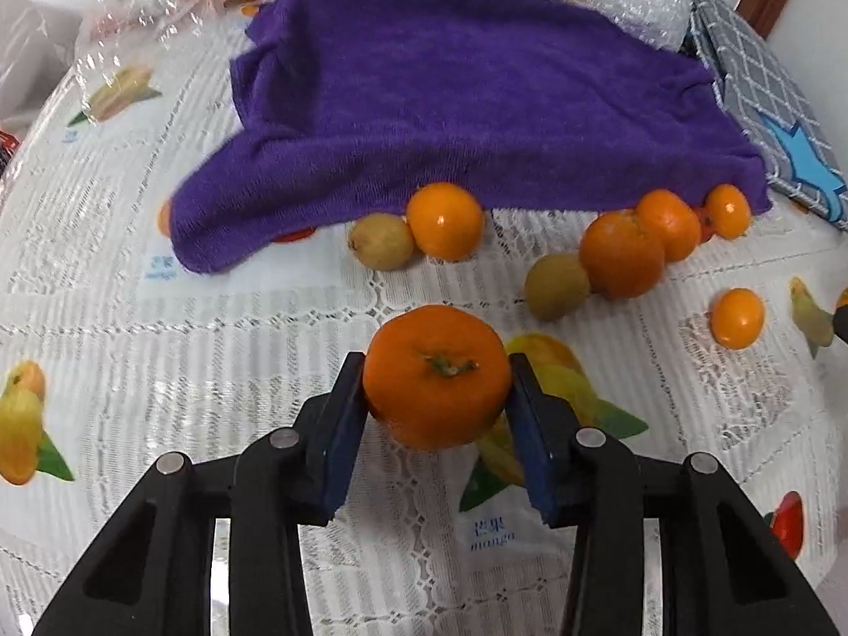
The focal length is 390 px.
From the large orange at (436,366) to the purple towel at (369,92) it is 183 mm.
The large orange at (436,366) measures 39 mm across.
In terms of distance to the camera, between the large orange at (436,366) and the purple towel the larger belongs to the purple towel.
